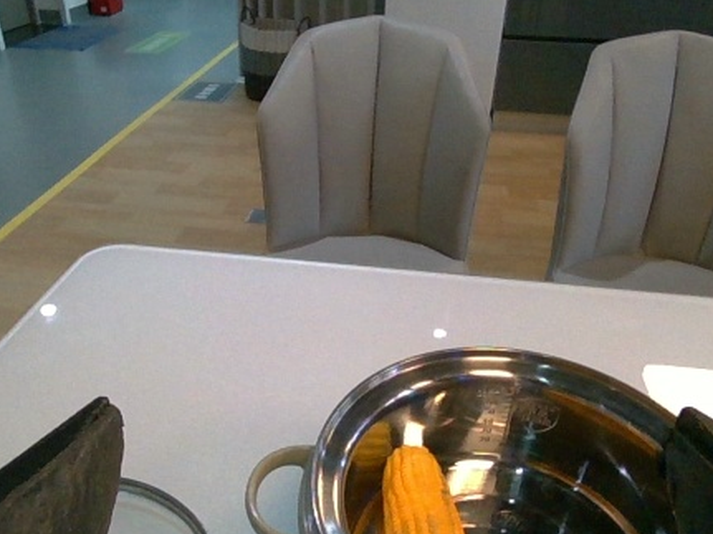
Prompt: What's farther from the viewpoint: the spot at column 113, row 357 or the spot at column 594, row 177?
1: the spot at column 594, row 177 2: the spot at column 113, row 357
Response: 1: the spot at column 594, row 177

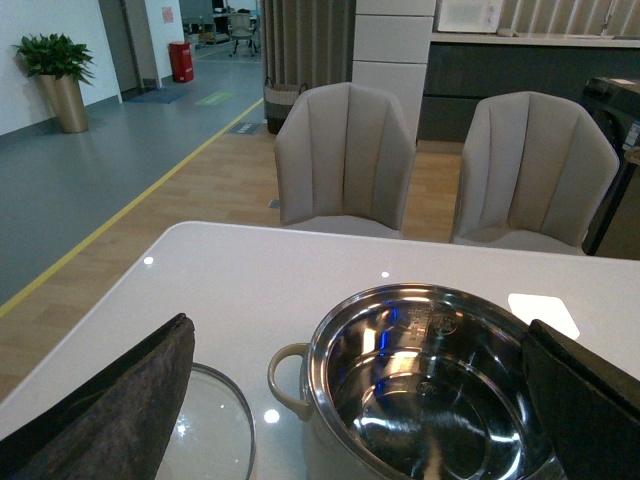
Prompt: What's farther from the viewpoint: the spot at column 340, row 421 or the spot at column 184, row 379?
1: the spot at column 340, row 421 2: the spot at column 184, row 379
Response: 1: the spot at column 340, row 421

